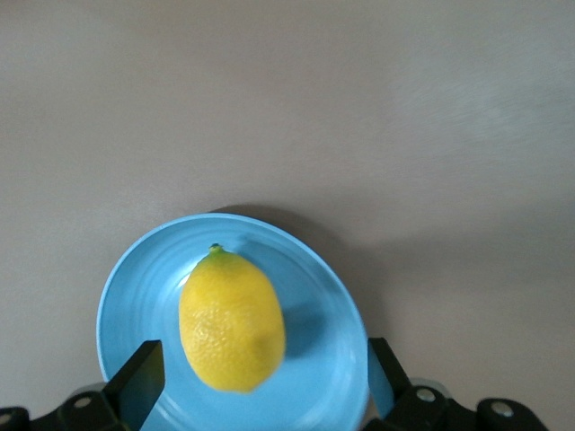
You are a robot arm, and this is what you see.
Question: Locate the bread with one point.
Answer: I can't spot any bread.

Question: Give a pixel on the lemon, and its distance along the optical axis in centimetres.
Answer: x=232, y=321, 18.8 centimeters

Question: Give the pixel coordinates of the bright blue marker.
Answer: I don't see the bright blue marker anywhere in the frame.

